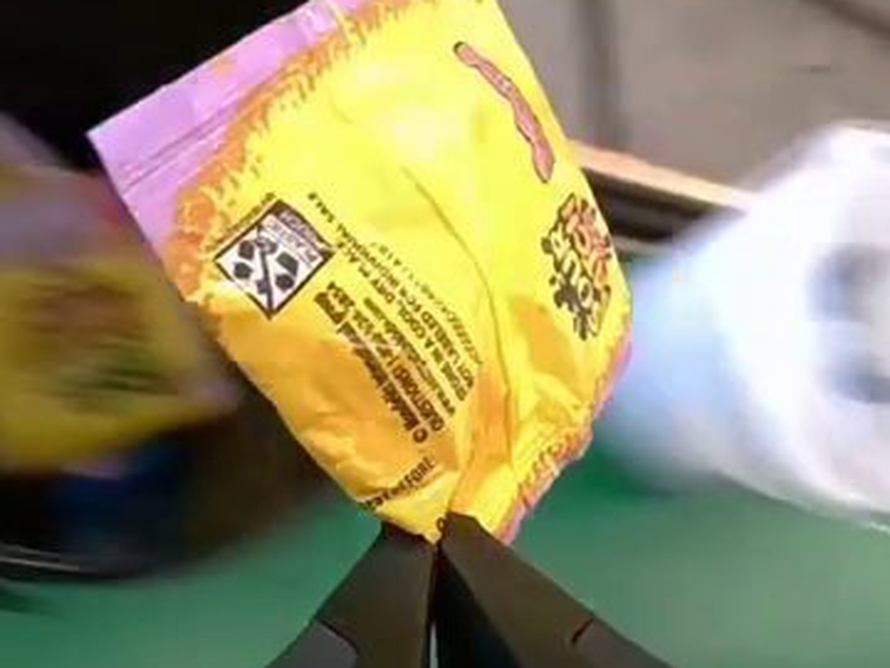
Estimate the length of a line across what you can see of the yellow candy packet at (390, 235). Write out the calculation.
Physical span: about 7.5 cm
Edge pixels: (266, 25), (543, 491)
Span in the image = sqrt((543 - 266)^2 + (491 - 25)^2) = 542 px
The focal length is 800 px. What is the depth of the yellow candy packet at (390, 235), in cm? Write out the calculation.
Distance from the camera = focal length * physical span / span in the image = 800 * 7.5 / 542 = 11.1 cm
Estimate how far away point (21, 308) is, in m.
0.21
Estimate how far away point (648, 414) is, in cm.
33.3
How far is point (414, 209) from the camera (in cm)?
10.7
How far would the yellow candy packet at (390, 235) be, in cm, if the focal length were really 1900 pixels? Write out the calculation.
Distance from the camera = focal length * physical span / span in the image = 1900 * 7.5 / 542 = 26.3 cm
